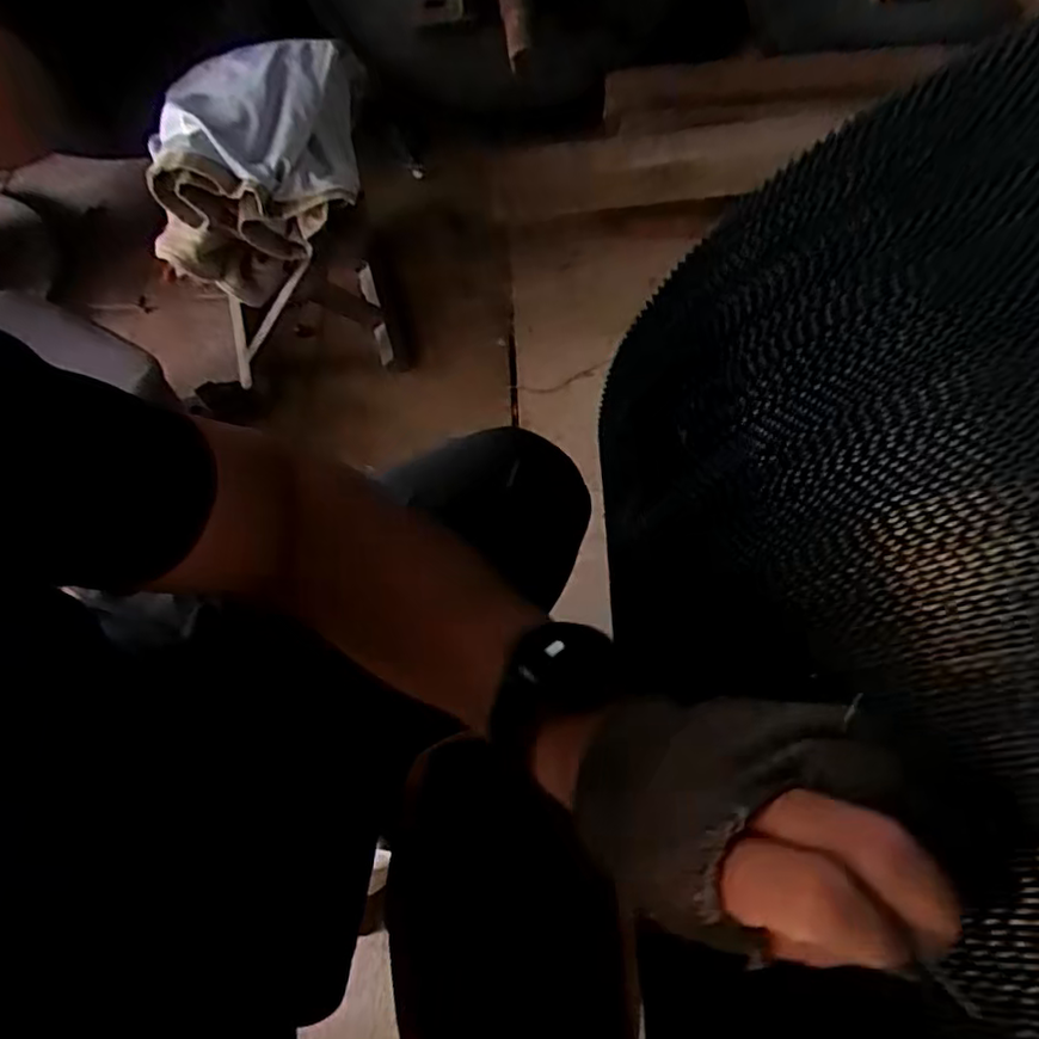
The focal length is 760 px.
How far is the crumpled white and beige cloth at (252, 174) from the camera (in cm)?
90.0
